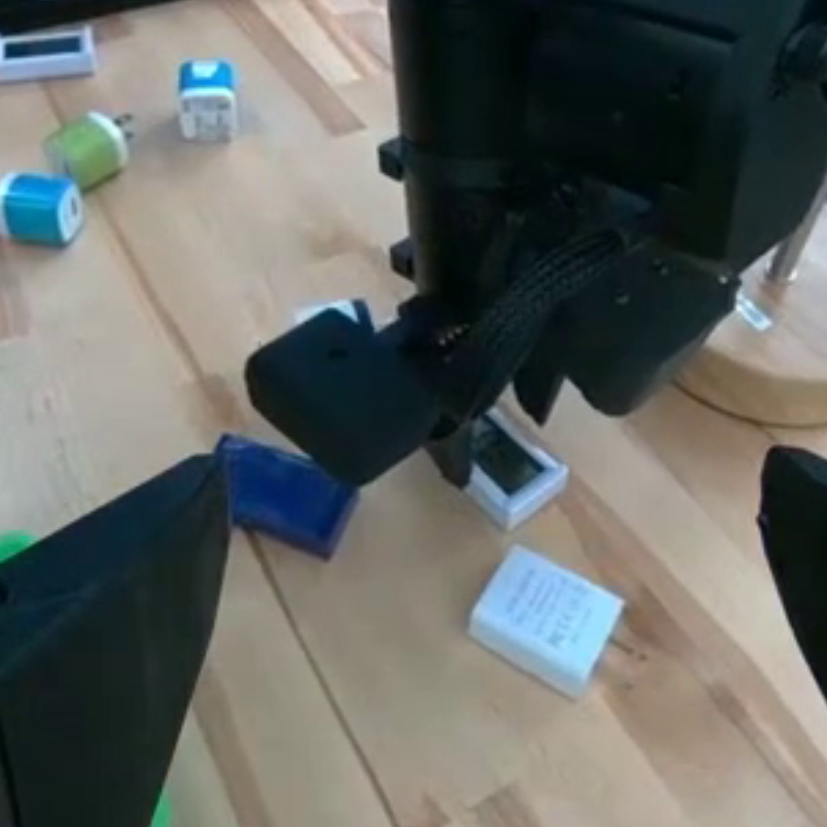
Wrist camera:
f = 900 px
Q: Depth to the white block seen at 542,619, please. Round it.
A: 32 cm
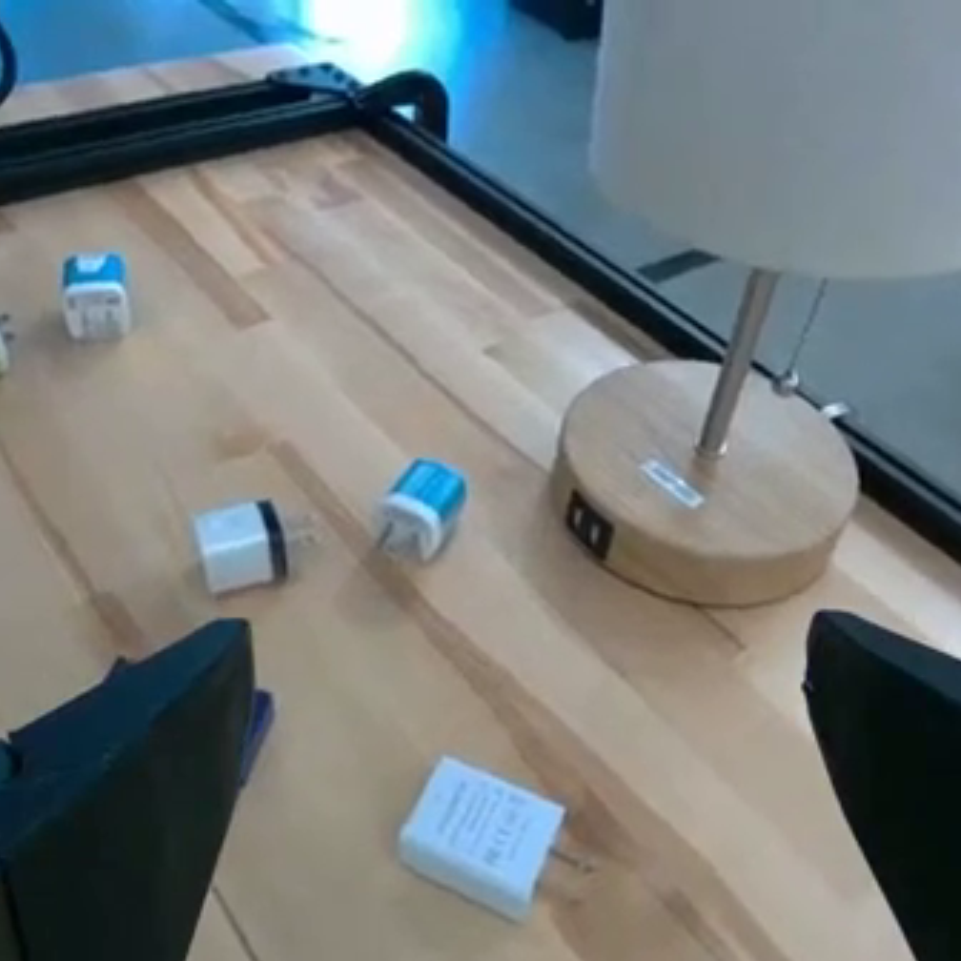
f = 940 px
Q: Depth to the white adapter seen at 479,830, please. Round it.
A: 31 cm
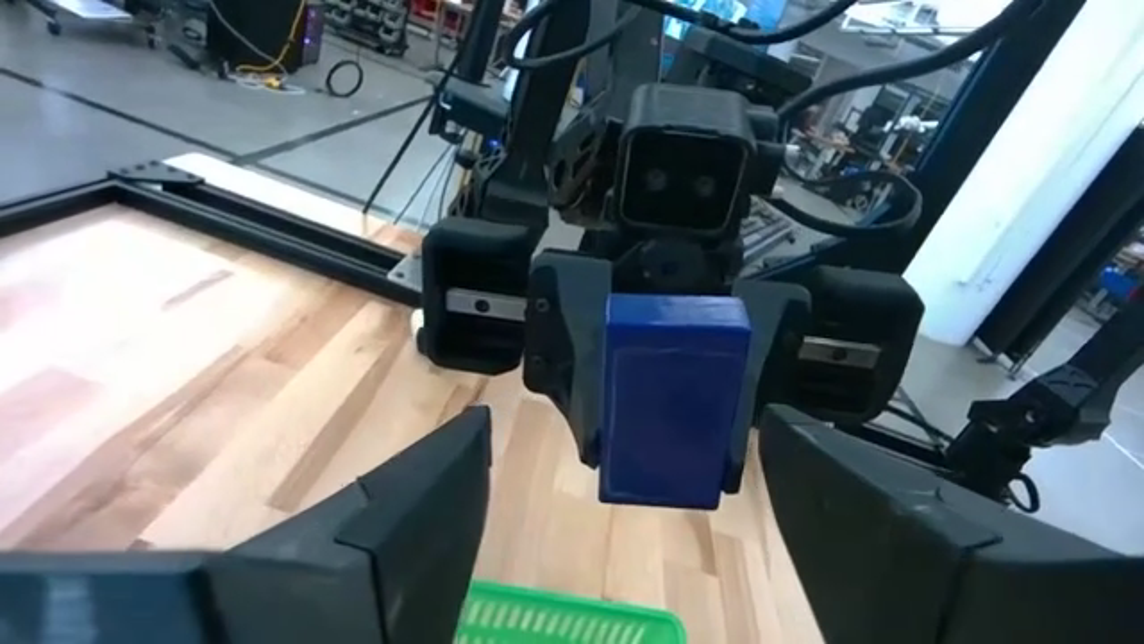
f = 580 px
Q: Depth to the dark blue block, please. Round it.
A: 14 cm
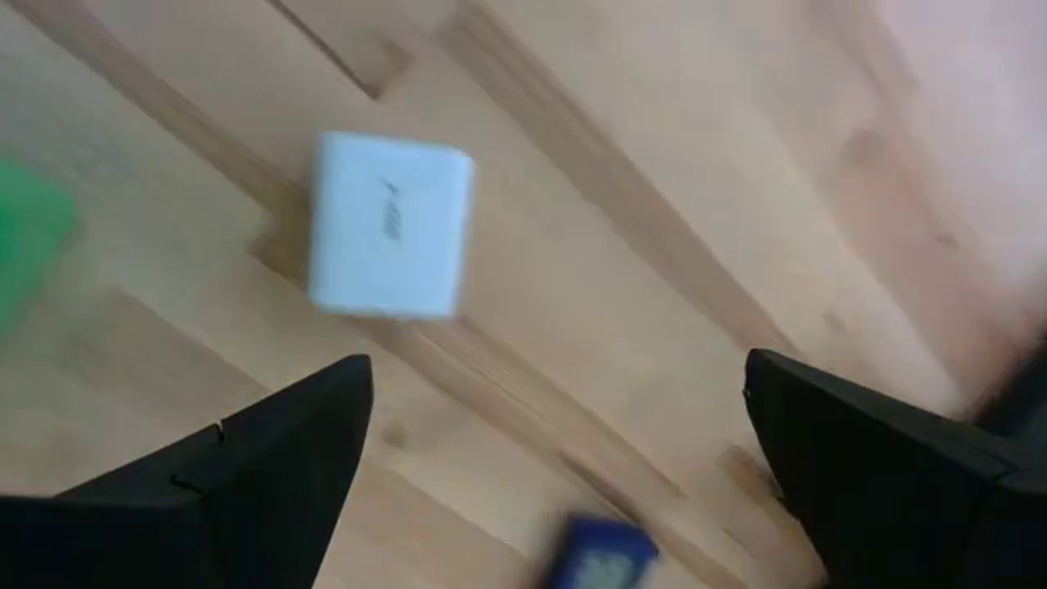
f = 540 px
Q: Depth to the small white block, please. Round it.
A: 13 cm
